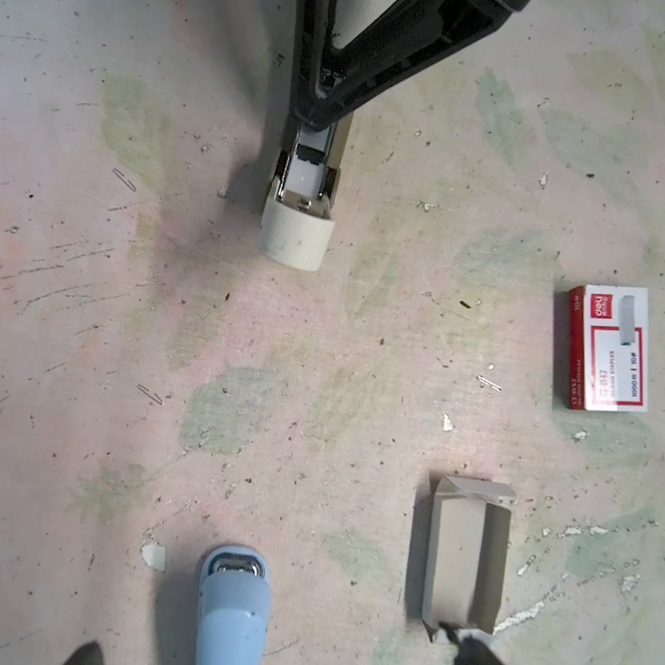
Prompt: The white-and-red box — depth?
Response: 22 cm.

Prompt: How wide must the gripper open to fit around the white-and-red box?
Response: 3 cm.

